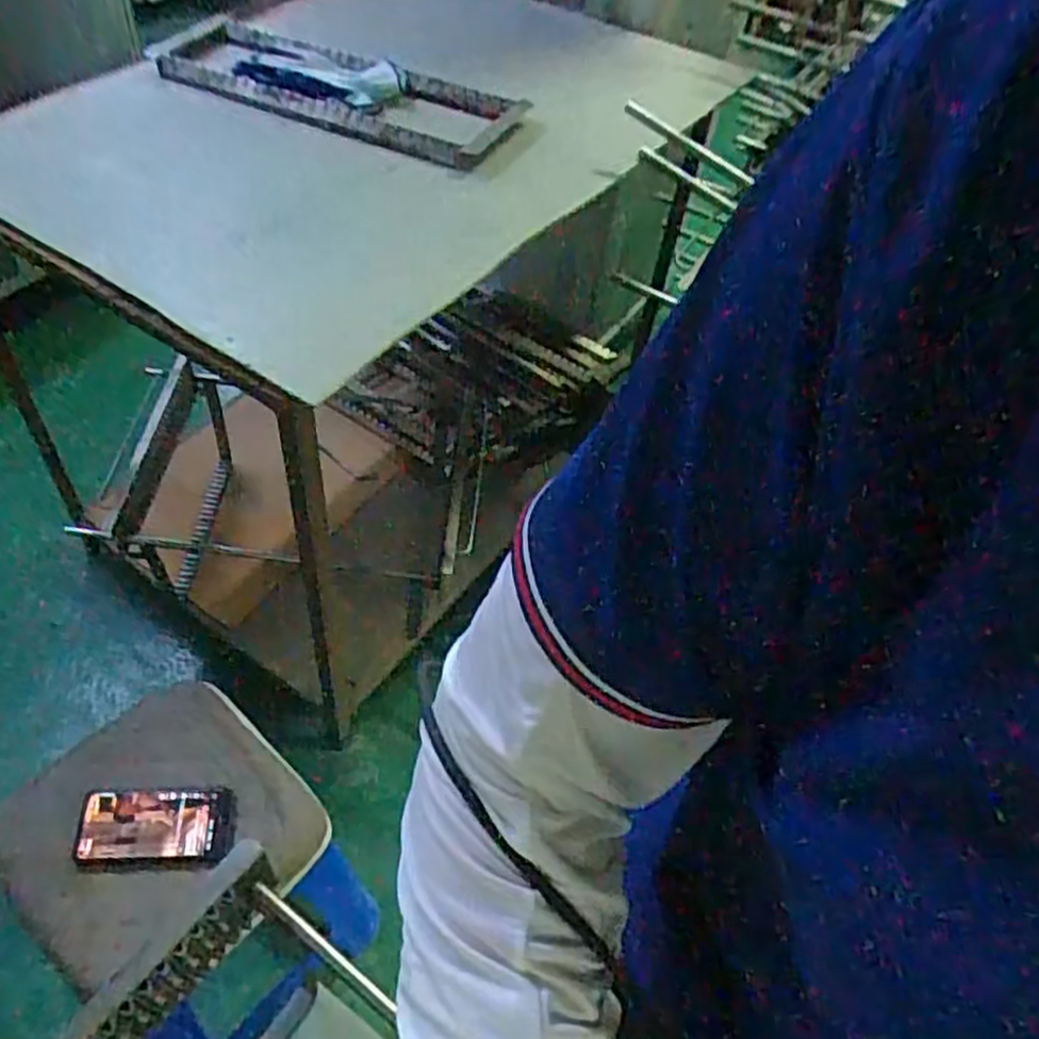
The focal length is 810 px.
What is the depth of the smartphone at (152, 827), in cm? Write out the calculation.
Opposite edges: (76, 831), (234, 827)
Actual size parallel to the image plane ≈ 17.5 cm
Size in the image = √((234 - 76)² + (831 - 827)²) = 158 px
Distance from the camera = focal length × actual size / size in the image = 810 × 17.5 / 158 = 89.7 cm
